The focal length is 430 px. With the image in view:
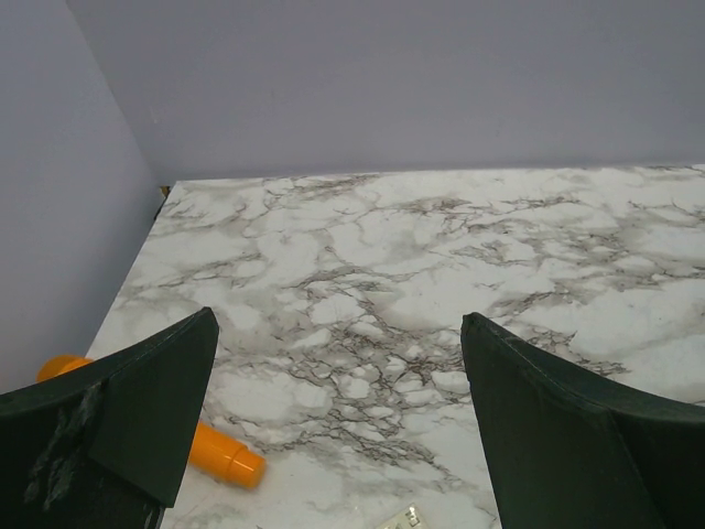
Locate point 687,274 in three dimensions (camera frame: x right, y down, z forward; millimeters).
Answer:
(369, 6, 474)

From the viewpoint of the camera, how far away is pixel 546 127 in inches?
23.13

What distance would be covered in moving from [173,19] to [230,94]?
0.104 metres

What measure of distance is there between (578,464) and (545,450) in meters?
0.013

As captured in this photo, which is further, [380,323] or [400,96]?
[400,96]

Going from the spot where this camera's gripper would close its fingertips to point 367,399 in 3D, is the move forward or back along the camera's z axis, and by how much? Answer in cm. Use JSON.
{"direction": "forward", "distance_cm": 25.3}

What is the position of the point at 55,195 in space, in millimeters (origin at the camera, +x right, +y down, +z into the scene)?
(-326, -81, 464)

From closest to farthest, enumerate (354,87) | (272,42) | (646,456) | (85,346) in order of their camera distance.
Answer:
(646,456) < (85,346) < (272,42) < (354,87)

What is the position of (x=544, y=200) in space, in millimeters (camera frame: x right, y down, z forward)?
(254, -93, 576)

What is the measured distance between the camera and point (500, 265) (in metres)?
0.503

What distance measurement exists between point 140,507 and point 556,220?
557mm

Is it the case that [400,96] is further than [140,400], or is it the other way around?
[400,96]

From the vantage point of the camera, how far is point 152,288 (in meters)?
0.517

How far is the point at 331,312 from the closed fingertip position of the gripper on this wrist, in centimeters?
32.6

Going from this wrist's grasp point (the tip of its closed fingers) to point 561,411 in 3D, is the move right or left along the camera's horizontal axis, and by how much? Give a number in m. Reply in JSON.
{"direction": "right", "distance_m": 0.044}

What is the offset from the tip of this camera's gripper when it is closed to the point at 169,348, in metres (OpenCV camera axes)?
(-0.042, 0.002, -0.038)

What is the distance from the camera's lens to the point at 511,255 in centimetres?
51.3

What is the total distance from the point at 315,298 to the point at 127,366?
1.294 feet

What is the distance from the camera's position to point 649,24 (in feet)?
1.616

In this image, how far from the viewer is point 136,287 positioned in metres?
0.520

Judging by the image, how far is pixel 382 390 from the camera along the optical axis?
0.407m

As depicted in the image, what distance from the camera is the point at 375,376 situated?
0.417 metres

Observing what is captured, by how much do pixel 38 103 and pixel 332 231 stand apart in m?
0.347

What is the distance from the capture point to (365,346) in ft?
1.449

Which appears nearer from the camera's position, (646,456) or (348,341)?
(646,456)

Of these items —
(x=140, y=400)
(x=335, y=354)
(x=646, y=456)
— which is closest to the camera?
(x=646, y=456)
